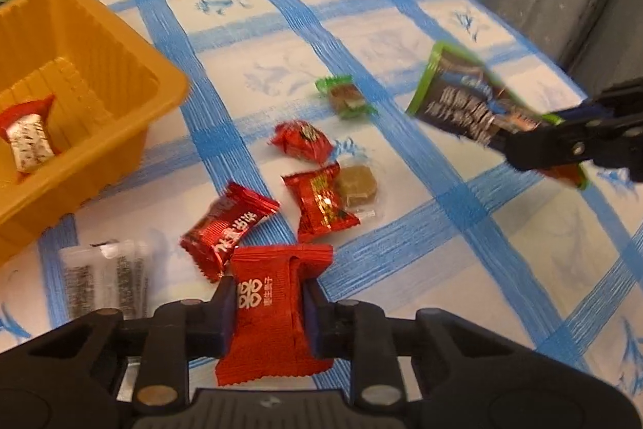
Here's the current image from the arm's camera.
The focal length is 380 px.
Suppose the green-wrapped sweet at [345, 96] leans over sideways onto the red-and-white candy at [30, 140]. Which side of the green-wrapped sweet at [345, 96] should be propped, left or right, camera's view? Left.
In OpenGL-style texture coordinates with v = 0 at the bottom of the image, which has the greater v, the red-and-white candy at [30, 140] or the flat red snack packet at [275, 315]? The red-and-white candy.
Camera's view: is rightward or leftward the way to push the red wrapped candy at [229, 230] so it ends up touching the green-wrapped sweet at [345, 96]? Rightward.
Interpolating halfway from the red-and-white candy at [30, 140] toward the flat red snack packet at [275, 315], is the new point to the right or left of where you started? Right.
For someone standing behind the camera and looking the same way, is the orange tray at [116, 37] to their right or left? Left.
